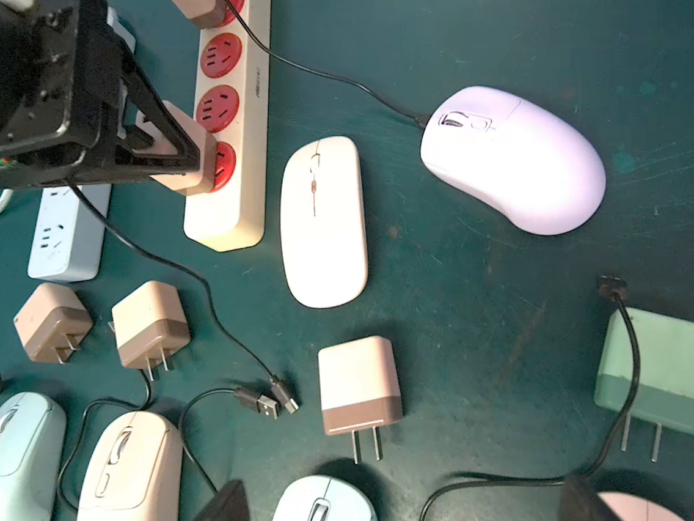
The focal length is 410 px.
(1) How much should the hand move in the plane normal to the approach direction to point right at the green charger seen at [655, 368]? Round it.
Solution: 12 centimetres to the right and 3 centimetres down
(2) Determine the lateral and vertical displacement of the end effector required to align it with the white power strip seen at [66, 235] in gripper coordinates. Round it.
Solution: 26 centimetres to the left and 3 centimetres down
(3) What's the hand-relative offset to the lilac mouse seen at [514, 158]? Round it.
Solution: 7 centimetres to the right, 4 centimetres up and 17 centimetres forward
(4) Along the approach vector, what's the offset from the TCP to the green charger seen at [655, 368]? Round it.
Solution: 9 centimetres
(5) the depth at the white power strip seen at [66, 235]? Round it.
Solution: 33 centimetres
